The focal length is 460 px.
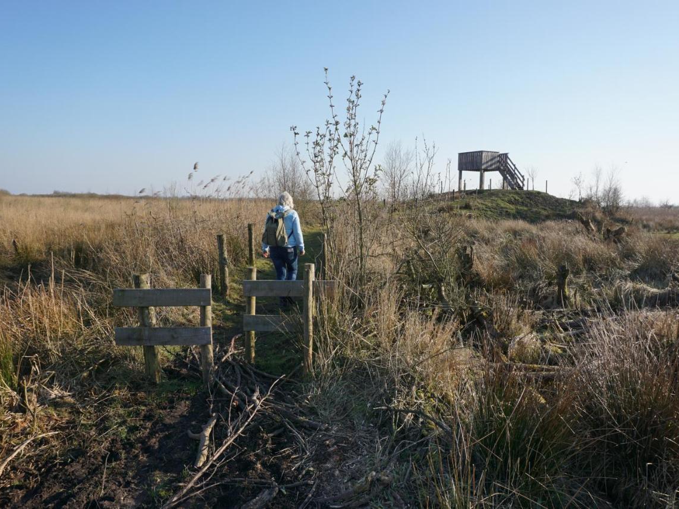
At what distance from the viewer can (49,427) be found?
3724 millimetres

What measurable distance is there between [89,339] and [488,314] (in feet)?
16.4

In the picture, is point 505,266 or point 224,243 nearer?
point 224,243

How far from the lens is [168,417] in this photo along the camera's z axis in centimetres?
396

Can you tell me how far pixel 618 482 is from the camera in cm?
307

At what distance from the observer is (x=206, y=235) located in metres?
9.31

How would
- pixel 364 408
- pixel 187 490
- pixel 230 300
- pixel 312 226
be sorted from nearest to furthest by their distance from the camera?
pixel 187 490
pixel 364 408
pixel 230 300
pixel 312 226

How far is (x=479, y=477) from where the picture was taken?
119 inches

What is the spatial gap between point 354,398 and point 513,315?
3031 millimetres

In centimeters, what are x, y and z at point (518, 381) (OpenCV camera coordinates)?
(128, 91, 324)

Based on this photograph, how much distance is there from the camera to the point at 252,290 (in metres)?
4.71

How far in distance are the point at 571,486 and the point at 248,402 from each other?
103 inches

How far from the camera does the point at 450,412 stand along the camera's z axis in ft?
11.7

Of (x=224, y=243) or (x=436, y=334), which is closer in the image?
(x=436, y=334)

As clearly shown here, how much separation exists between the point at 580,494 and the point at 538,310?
187 inches

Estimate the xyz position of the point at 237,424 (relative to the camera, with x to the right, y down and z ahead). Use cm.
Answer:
(-84, 141, 380)

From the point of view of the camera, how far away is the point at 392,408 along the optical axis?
3.83m

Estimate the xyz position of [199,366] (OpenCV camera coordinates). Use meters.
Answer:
(-1.45, 1.17, 4.78)

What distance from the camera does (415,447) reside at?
11.5 ft

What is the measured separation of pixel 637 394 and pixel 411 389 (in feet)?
5.84

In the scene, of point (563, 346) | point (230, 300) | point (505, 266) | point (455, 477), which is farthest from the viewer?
point (505, 266)

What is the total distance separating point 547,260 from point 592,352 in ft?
22.9

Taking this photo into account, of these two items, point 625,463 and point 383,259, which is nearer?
point 625,463
